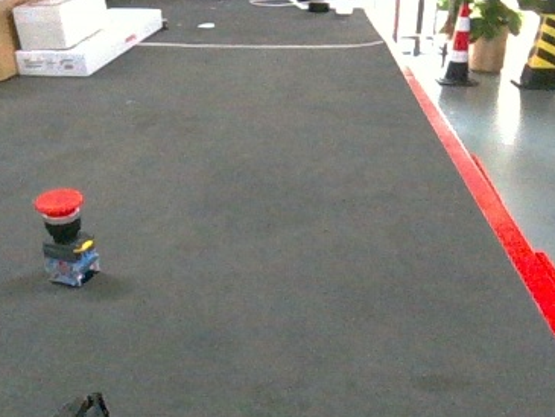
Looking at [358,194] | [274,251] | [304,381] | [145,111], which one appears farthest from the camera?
[145,111]

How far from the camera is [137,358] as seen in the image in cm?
44.2

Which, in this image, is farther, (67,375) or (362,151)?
(362,151)

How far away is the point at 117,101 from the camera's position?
42.17 inches

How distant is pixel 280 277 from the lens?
21.65 inches

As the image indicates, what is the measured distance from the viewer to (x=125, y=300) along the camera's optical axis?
1.678 feet

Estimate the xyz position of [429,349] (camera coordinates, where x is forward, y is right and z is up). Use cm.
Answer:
(45.3, 11.5, -10.7)

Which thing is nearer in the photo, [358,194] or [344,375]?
[344,375]

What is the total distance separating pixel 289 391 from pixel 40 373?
177 mm

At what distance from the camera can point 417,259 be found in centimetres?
58.4

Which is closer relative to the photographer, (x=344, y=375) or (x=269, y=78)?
(x=344, y=375)

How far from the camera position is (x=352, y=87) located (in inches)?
44.86

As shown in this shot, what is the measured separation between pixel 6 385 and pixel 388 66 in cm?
105.0

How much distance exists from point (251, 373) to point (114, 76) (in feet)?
2.993

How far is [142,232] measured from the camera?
0.630 meters

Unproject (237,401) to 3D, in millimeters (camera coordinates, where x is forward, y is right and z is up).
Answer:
(400, -27, -129)

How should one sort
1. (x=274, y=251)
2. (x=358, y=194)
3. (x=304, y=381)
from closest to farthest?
(x=304, y=381) → (x=274, y=251) → (x=358, y=194)

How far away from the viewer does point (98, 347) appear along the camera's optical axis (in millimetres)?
454

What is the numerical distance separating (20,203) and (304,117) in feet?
1.511

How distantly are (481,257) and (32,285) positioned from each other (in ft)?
1.362

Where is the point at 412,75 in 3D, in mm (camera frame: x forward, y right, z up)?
(1215, 264, 256)

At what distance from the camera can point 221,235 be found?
0.629m

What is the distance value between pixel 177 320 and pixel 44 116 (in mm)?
626
